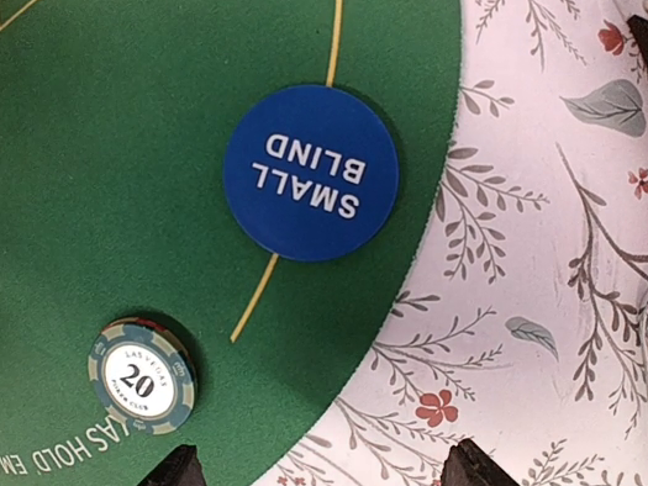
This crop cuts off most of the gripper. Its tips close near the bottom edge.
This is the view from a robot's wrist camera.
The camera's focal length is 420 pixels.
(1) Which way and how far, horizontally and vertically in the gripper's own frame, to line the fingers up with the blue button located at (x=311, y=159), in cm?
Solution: It's 0.3 centimetres left and 6.2 centimetres up in the gripper's frame.
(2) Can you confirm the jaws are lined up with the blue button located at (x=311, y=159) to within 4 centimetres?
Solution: no
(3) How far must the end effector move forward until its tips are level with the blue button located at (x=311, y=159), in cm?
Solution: It's 4.9 centimetres.
